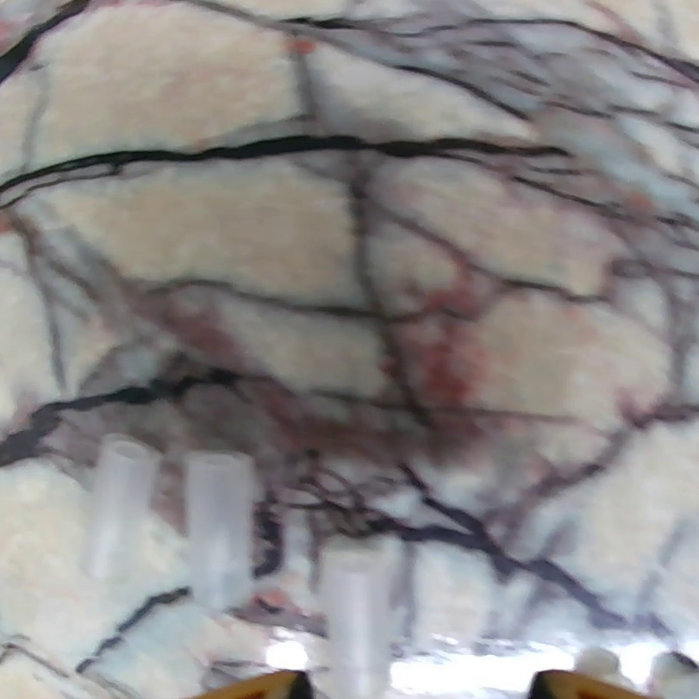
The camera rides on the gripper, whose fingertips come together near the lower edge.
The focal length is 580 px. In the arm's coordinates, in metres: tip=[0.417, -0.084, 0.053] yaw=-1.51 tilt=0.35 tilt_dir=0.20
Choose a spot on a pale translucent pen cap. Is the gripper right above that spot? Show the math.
Pale translucent pen cap: pixel (125, 471)
Going straight down, the gripper lands at: (400, 577)
Gap right in the picture ≈ -0.064 m
Gap up in the picture ≈ 0.027 m
Picture right, in the arm's axes = (cos(yaw), sin(yaw)) = (cos(-1.51), sin(-1.51)) = (0.061, -0.998)
Picture up, in the arm's axes = (-sin(yaw), cos(yaw)) = (0.998, 0.061)
Move = gap right × picture right + gap up × picture up = -0.064 × (0.061, -0.998) + 0.027 × (0.998, 0.061) = (0.023, 0.066) m
New position = tip + move = (0.417, -0.084) + (0.023, 0.066) = (0.440, -0.018) m
Length of the move = √(0.023² + 0.066²) = 0.070 m
Lined up (within 0.02 m)? 0.070 ≥ 0.02, so no
